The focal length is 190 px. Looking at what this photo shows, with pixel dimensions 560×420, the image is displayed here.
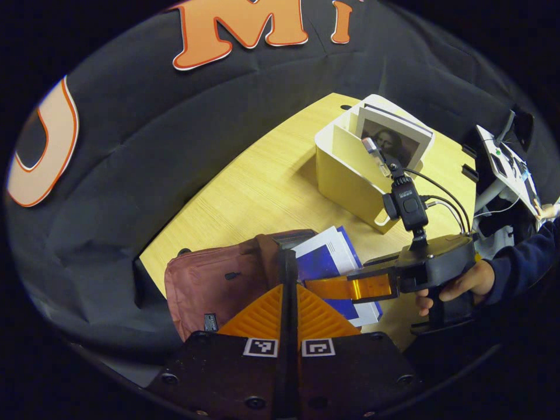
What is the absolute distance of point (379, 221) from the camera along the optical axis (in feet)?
1.417

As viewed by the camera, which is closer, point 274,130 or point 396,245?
point 396,245

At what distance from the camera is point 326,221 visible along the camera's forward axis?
0.483 m

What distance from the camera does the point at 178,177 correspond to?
45.7 cm

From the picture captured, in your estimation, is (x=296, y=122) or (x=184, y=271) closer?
(x=184, y=271)

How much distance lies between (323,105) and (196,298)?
3.186 feet

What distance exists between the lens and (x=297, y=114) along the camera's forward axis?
730 millimetres

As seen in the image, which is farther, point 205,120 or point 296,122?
point 296,122

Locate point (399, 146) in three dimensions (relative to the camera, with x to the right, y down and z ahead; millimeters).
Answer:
(266, -165, 334)

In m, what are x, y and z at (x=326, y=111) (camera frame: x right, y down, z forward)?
(0.206, -0.505, 0.718)

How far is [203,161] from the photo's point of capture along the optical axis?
0.500 m

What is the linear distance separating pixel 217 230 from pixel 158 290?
318 mm

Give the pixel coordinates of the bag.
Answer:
(223, 282)

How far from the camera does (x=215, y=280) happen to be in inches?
14.85

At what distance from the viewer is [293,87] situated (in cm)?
53.3

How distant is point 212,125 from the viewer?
417mm

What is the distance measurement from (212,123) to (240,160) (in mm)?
234

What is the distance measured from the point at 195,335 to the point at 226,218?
0.490 metres
